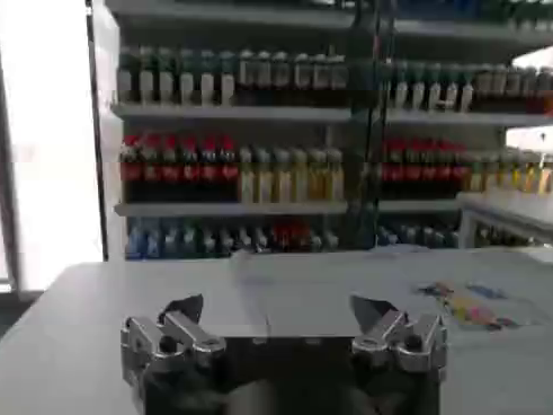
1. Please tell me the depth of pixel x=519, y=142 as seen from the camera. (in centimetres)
200.7 cm
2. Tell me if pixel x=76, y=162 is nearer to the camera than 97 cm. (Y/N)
N
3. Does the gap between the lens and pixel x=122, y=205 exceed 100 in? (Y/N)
N
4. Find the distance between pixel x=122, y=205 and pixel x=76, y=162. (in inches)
28.7 in
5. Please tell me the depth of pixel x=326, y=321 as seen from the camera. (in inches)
18.9 in
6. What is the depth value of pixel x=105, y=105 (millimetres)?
1266 mm
